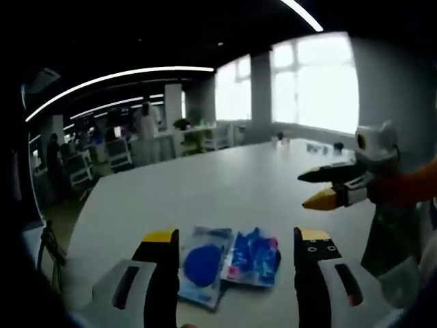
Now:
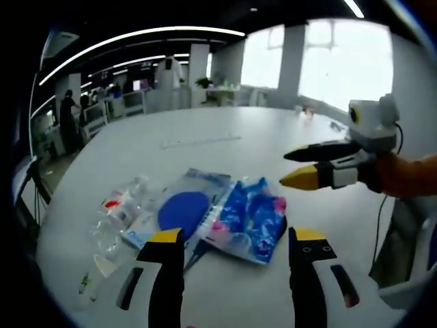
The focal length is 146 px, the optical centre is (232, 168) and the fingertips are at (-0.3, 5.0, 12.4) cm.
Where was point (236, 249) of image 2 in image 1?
[249, 281]
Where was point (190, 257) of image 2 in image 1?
[218, 296]
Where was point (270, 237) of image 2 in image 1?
[270, 268]
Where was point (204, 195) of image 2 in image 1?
[215, 247]
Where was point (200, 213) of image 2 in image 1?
[216, 262]
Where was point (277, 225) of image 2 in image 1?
[273, 258]
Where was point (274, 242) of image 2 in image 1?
[274, 270]
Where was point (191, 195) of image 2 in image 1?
[205, 249]
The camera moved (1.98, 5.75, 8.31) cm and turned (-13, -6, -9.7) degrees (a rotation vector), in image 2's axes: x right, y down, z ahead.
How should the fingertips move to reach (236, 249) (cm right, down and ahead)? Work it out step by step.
Same point in image 1: (249, 281)
Lens distortion: too large to triangulate
Depth by eye ≈ 15.7 cm
Right of the camera ≈ 0.5 cm
Down from the camera ≈ 9.8 cm
From the fingertips = (right, down, depth) - fingertips = (0.5, 9.8, 15.7) - (-0.3, 5.0, 12.4) = (0.8, 4.8, 3.3) cm
Would the fingertips close on that exact spot? no
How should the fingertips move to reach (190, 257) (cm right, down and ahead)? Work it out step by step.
Same point in image 1: (218, 296)
Lens distortion: too large to triangulate
Depth by eye ≈ 16.5 cm
Right of the camera ≈ -5.7 cm
Down from the camera ≈ 12.1 cm
From the fingertips = (right, down, depth) - fingertips = (-5.7, 12.1, 16.5) - (-0.3, 5.0, 12.4) = (-5.4, 7.1, 4.1) cm
Would the fingertips close on that exact spot? no
